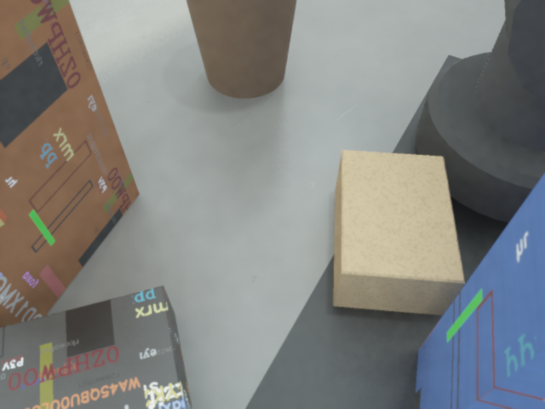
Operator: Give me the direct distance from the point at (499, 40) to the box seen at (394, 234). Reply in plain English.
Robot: About 0.103 metres, straight-line.
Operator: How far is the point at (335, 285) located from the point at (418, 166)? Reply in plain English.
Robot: 0.068 metres
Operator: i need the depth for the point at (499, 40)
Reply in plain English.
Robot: 0.215 metres or so.
